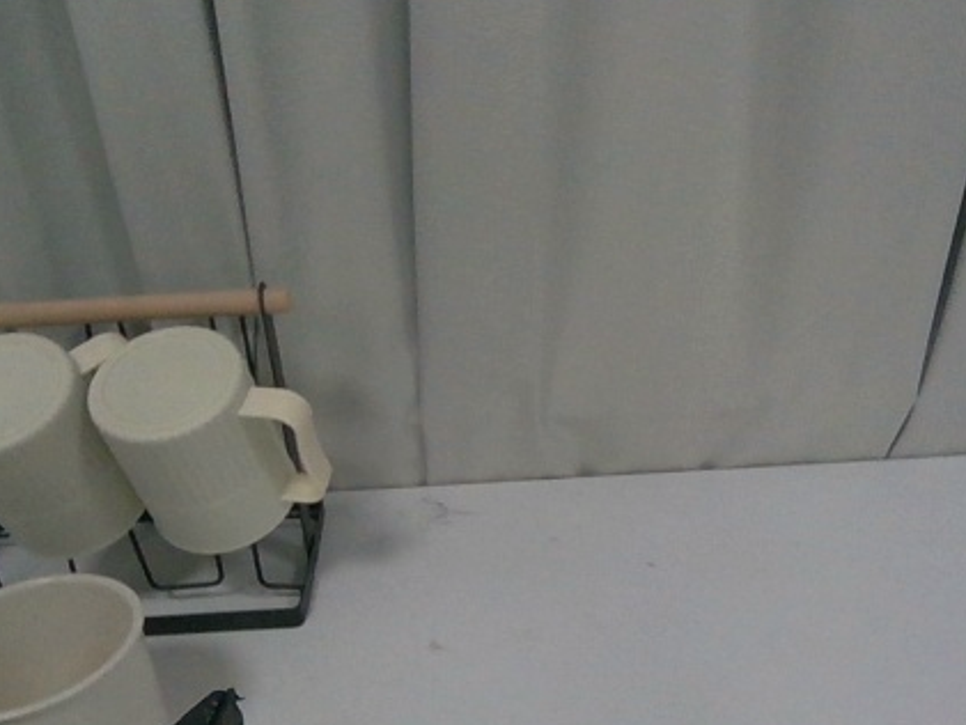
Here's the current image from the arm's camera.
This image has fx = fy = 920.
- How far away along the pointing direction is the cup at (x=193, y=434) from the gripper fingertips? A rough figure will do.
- I'd say 12 inches.
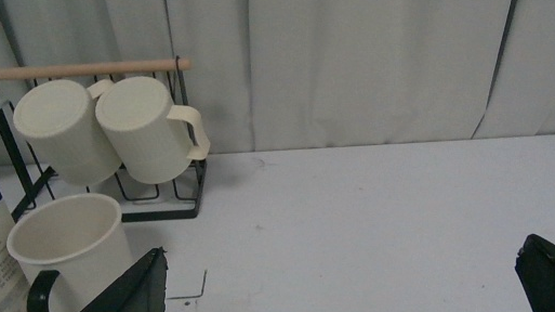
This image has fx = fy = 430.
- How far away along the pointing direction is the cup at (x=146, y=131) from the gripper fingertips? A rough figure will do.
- I'd say 12 inches.
